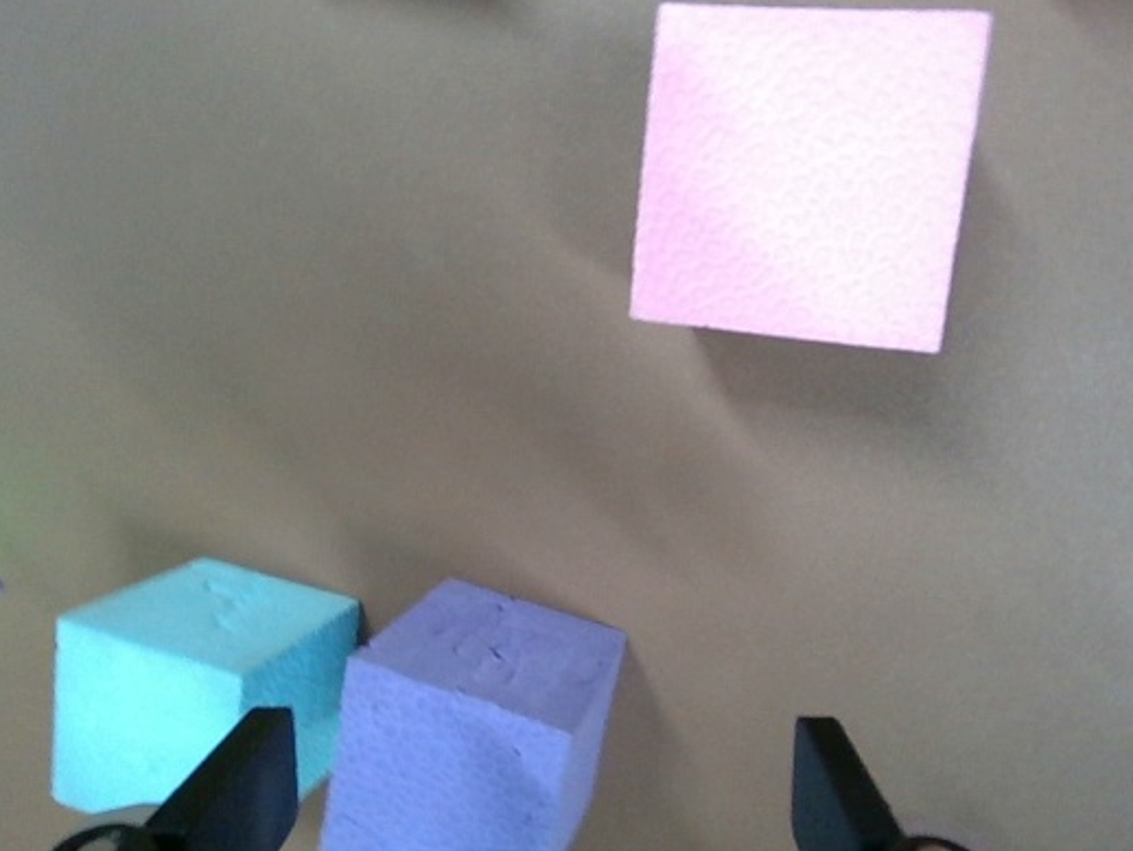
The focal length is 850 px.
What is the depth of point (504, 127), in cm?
23.5
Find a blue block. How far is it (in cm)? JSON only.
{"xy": [473, 712], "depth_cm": 19.8}
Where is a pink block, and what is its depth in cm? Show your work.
Location: (808, 132)
Edge pixels: (790, 335), (825, 9)
Span in pixels = sqrt((825 - 790)^2 + (335 - 9)^2) = 328 px
True span ≈ 5.8 cm
Distance from the camera = focal length * true span / span in pixels = 850 * 5.8 / 328 = 15.0 cm
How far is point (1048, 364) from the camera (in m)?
0.208
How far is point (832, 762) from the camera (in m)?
0.131
